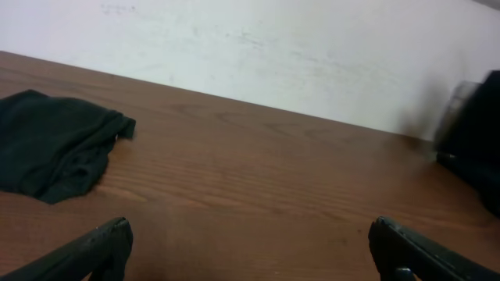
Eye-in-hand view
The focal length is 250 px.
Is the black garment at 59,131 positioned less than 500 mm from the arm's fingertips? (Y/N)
Y
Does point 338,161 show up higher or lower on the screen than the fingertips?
higher
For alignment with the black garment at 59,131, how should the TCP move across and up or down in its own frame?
241 mm left; 55 mm down
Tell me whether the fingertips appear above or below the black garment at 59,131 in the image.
below
